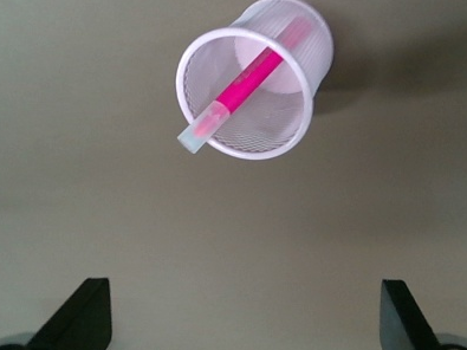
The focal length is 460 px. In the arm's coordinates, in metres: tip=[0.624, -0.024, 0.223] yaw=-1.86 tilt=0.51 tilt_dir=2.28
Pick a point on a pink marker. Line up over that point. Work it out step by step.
Pink marker: pixel (216, 114)
Going straight down, the gripper lands at: (346, 56)
Gap right in the image ≈ -0.072 m
Gap up in the image ≈ -0.012 m
Image right, in the arm's axes = (cos(yaw), sin(yaw)) = (cos(-1.86), sin(-1.86)) = (-0.285, -0.958)
Image up, in the arm's axes = (-sin(yaw), cos(yaw)) = (0.958, -0.285)
Move = gap right * image right + gap up * image up = -0.072 * (-0.285, -0.958) + (-0.012) * (0.958, -0.285) = (0.009, 0.072) m
Goal = tip + move = (0.624, -0.024) + (0.009, 0.072) = (0.633, 0.048) m
Length of the move = sqrt(0.009^2 + 0.072^2) = 0.073 m
Lined up already (within 0.02 m)? 0.073 >= 0.02, so no
